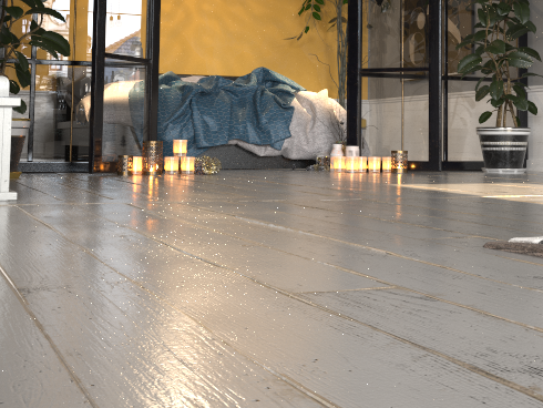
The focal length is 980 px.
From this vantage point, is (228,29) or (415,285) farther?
(228,29)

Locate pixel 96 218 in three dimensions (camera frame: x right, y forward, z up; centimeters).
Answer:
(-42, 245, -3)

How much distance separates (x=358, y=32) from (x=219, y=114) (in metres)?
1.07

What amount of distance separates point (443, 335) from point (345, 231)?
1112mm

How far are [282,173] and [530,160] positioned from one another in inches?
77.2

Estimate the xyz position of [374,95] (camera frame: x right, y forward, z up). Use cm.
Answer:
(66, 631, 69)

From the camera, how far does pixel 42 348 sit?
37.3 inches

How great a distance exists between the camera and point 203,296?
1274 mm

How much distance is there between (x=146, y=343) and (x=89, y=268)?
1.87 ft

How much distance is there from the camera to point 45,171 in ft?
18.9

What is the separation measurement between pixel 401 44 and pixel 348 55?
1.22 ft

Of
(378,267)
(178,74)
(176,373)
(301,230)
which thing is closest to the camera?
(176,373)

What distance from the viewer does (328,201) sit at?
125 inches

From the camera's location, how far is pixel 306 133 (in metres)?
6.71

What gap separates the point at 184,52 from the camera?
28.6 ft

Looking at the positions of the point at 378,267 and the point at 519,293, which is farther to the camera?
the point at 378,267

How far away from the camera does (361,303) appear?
3.96 feet

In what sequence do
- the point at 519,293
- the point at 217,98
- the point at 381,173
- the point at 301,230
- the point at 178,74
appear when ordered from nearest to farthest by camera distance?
the point at 519,293 → the point at 301,230 → the point at 381,173 → the point at 217,98 → the point at 178,74

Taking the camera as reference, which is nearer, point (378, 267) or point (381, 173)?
point (378, 267)

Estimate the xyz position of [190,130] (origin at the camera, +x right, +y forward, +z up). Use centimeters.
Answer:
(-53, 644, 48)

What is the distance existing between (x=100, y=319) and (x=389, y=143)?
17.4ft

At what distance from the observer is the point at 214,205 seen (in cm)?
294

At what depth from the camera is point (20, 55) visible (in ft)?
16.3
